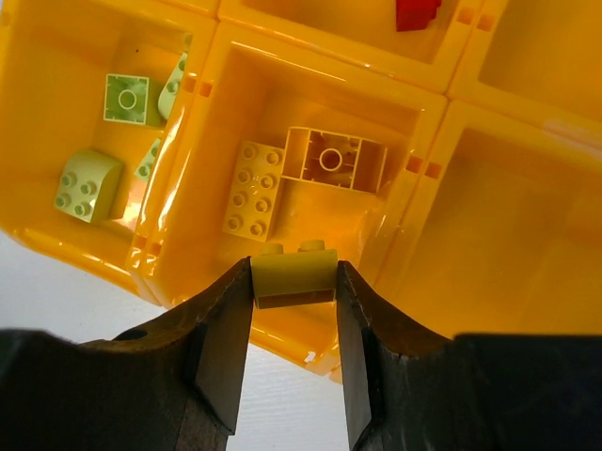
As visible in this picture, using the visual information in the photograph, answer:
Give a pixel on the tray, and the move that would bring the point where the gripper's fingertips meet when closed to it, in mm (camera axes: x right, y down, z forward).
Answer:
(442, 123), offset (67, -65, 21)

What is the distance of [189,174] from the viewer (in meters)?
0.189

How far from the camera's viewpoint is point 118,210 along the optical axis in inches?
10.98

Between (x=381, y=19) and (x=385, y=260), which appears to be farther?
(x=381, y=19)

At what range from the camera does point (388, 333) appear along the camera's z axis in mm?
78

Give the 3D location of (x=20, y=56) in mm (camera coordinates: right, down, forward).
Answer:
(-161, -94, 205)

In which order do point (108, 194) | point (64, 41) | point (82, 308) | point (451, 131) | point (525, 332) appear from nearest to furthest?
point (451, 131) → point (64, 41) → point (525, 332) → point (108, 194) → point (82, 308)

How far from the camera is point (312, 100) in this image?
242 millimetres

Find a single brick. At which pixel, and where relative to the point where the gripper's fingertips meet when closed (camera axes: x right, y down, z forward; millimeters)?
[293, 274], offset (0, 1, -5)

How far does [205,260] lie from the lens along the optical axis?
257 millimetres

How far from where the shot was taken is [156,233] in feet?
0.636

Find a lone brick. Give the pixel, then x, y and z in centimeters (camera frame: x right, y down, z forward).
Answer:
(417, 14), at (6.2, -12.1, 21.1)

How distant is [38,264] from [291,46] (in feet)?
0.888

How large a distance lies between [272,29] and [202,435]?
16.9 cm

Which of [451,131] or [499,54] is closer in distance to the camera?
[451,131]

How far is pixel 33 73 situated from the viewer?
0.215 metres

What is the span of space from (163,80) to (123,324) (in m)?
0.190

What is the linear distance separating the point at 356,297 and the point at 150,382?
0.198 ft

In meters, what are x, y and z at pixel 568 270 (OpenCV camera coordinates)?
(0.167, 0.030, 0.235)

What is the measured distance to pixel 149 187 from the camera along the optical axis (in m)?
0.192
